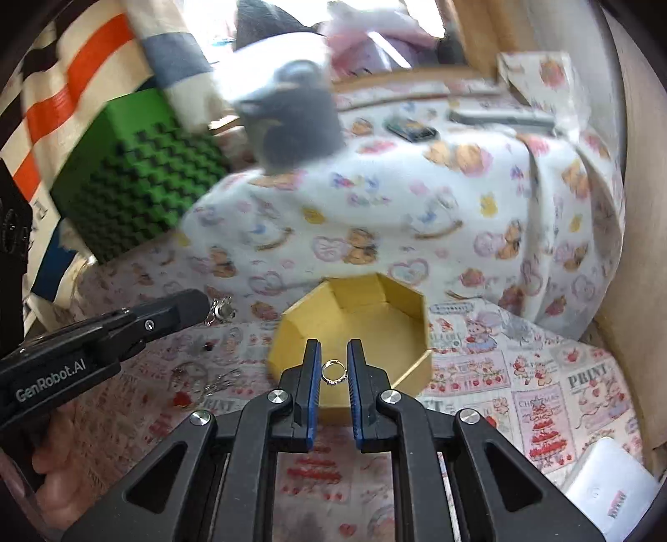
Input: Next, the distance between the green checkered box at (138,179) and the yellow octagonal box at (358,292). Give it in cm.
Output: 22.2 cm
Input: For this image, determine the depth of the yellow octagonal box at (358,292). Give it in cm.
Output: 23.9 cm
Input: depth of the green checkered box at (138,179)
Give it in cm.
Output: 14.9 cm
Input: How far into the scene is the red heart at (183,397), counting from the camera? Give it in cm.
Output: 22.1 cm
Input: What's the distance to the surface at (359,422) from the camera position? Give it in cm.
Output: 7.3 cm
